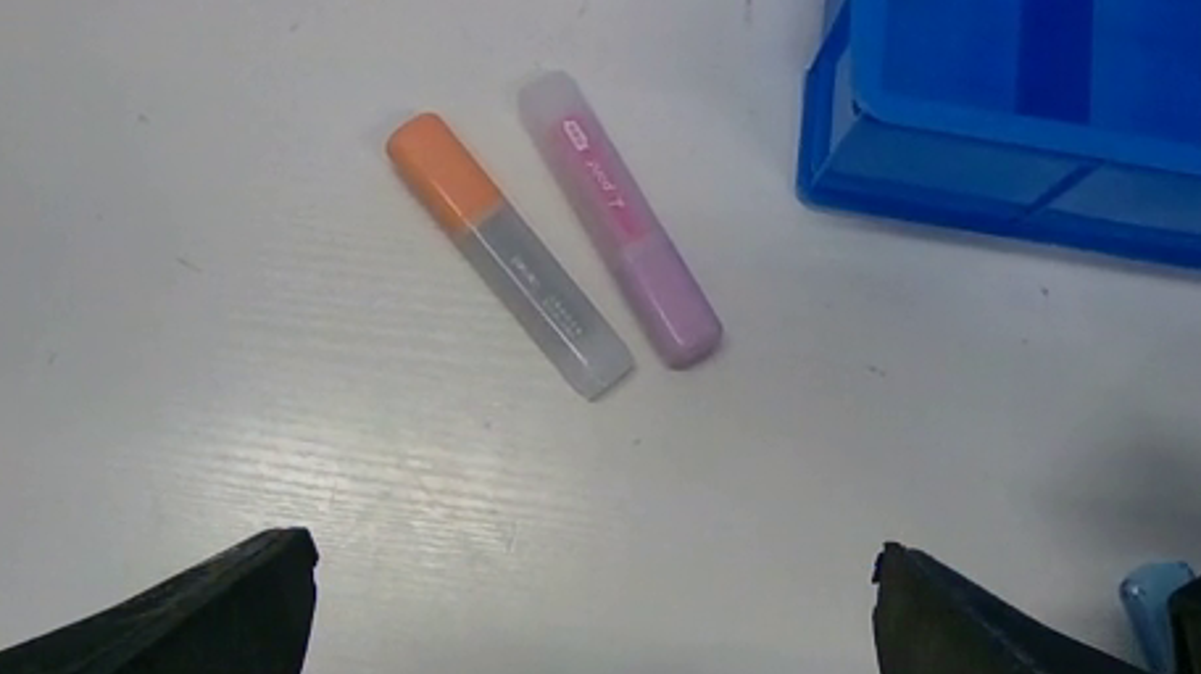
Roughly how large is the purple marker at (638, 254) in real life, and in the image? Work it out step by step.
Physical span ≈ 12.1 cm
Edges: (534, 80), (702, 360)
Apparent span = √((702 - 534)² + (360 - 80)²) = 327 px
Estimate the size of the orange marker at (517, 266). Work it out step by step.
Physical span ≈ 11.6 cm
Edges: (404, 126), (611, 382)
Apparent span = √((611 - 404)² + (382 - 126)²) = 329 px
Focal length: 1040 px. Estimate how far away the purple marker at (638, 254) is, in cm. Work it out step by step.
Distance from the camera = focal length × physical span / apparent span = 1040 × 12.1 / 327 = 38.5 cm
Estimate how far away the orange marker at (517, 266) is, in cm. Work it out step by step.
Distance from the camera = focal length × physical span / apparent span = 1040 × 11.6 / 329 = 36.7 cm
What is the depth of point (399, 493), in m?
0.363
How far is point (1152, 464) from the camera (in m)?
0.396
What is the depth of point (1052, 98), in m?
0.386
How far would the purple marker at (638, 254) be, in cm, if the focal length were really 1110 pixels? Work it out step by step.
Distance from the camera = focal length × physical span / apparent span = 1110 × 12.1 / 327 = 41.1 cm
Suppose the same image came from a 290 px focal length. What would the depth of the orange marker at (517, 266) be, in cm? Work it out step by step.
Distance from the camera = focal length × physical span / apparent span = 290 × 11.6 / 329 = 10.2 cm
